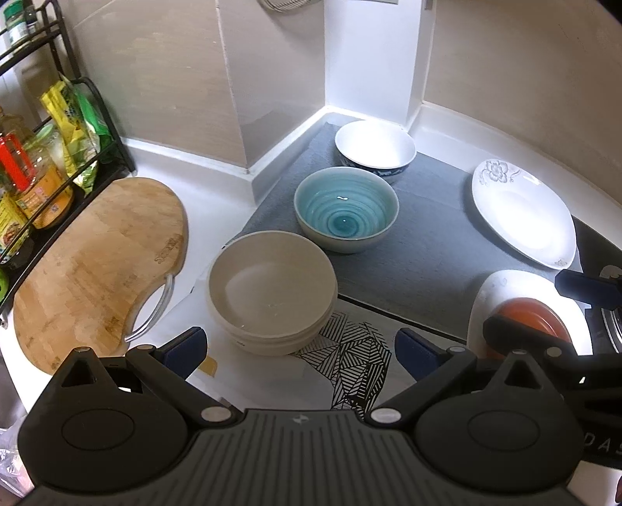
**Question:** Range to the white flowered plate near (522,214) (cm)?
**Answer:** ~38.7 cm

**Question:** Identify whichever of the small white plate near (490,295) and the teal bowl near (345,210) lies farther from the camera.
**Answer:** The teal bowl

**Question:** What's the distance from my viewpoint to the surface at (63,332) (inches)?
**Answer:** ~11.5 in

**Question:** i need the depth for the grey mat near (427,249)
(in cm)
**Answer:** ~35.5 cm

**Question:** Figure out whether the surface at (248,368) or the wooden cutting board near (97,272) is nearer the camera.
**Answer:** The surface at (248,368)

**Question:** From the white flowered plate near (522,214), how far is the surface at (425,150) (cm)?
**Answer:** ~21.4 cm

